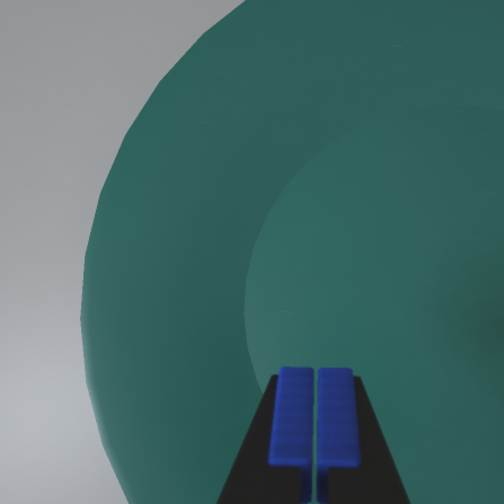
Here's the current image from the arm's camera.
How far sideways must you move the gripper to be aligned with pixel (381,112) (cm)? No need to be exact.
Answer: right 2 centimetres
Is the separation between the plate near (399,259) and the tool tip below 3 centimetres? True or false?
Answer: false
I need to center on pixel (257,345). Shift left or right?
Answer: left
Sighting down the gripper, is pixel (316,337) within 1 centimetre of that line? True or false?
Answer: false
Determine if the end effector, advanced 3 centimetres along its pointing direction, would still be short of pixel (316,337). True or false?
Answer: true
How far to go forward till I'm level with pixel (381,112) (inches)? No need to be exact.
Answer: around 3 inches
